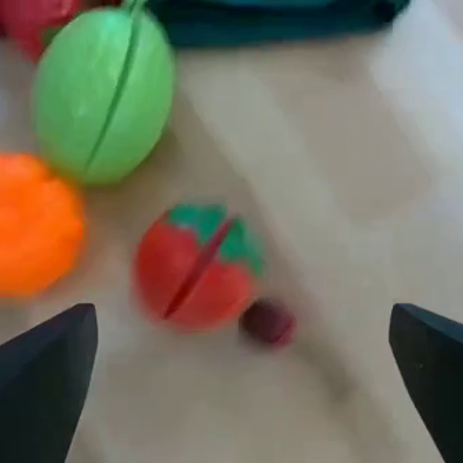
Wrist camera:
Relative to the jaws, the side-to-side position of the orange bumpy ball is 79mm left.
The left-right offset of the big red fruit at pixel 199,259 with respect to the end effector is 16mm left.
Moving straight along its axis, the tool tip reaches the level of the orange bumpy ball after 48mm.
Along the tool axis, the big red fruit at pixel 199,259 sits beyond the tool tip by 36mm.
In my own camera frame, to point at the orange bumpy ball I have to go up.
